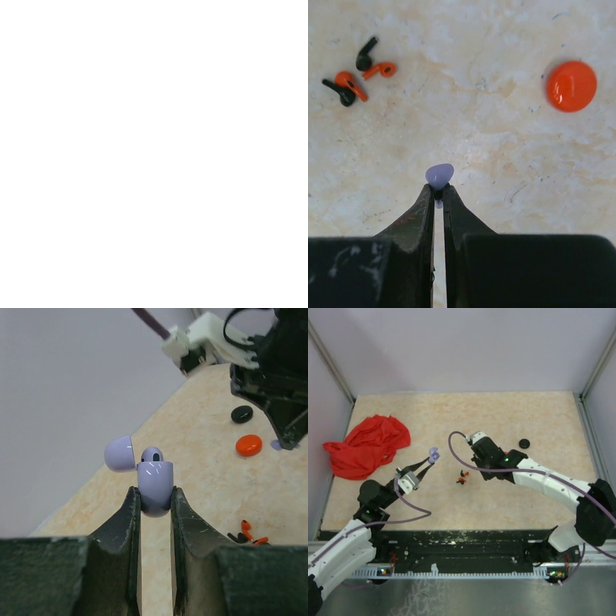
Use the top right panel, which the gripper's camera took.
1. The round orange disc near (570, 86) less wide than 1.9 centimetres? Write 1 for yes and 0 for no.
0
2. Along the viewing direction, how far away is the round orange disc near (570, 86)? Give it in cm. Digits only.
23.7
